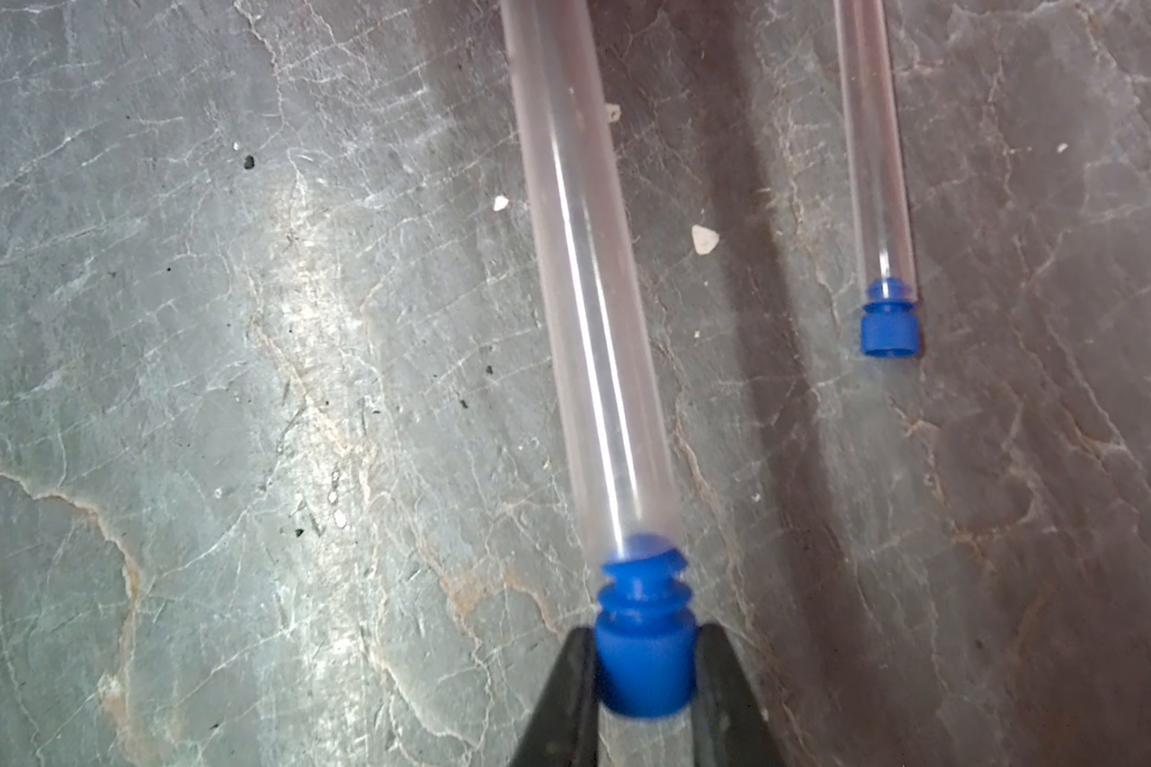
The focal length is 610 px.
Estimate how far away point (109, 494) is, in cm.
16.7
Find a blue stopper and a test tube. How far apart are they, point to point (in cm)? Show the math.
Blue stopper: at (643, 624), depth ≈ 8.6 cm
Test tube: at (865, 55), depth ≈ 18.9 cm
Gap in the image plane ≈ 13.7 cm
Depth gap = 18.9 − 8.6 = 10.3 cm
Total distance = √(gap in the image plane² + depth gap²) = √(13.7² + 10.3²) = 17.1 cm
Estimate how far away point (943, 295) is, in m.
0.188
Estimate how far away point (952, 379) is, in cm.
18.4
